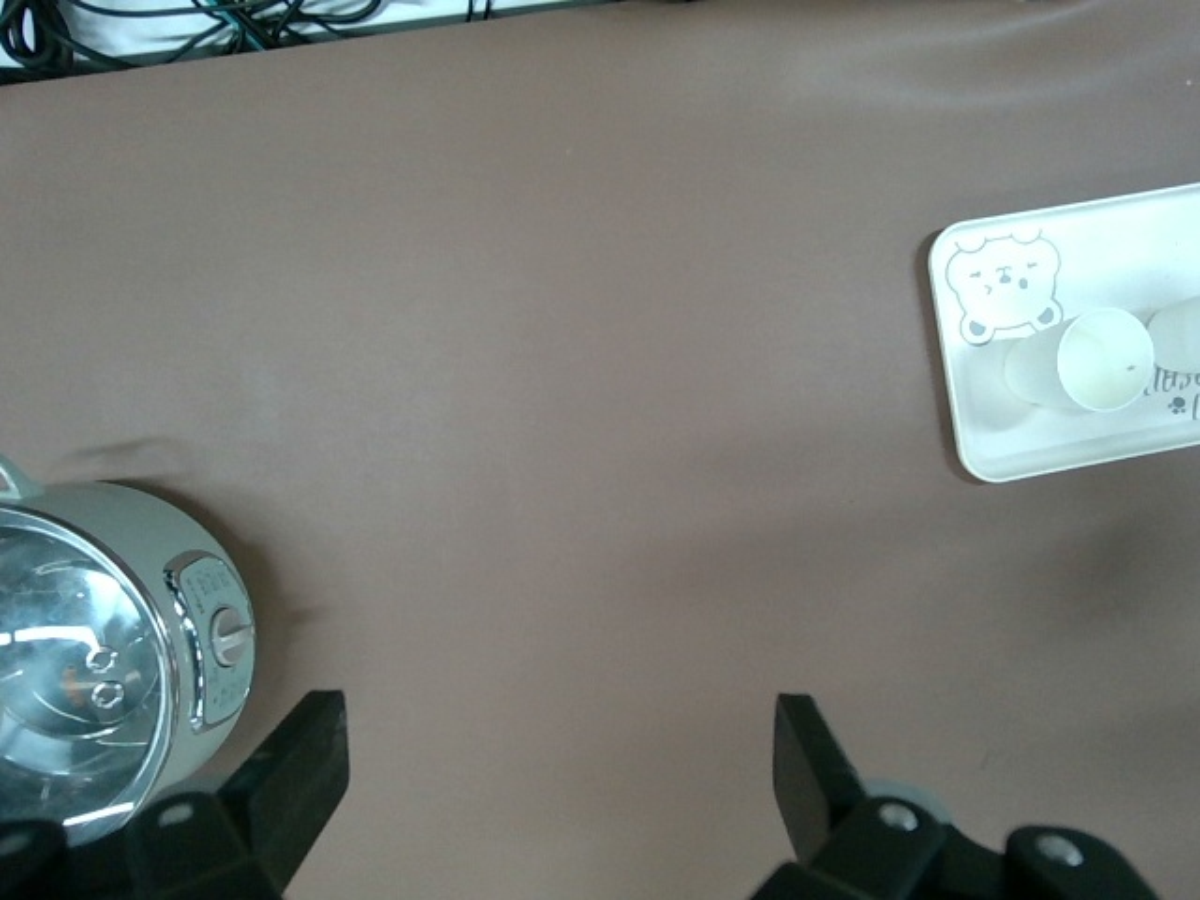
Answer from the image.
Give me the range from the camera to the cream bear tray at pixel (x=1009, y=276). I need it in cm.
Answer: Roughly 61.3 centimetres
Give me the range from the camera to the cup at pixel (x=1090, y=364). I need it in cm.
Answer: Roughly 54.7 centimetres
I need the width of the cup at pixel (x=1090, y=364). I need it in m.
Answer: Roughly 0.070 metres
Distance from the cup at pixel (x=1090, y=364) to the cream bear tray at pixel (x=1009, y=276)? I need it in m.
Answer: Roughly 0.110 metres
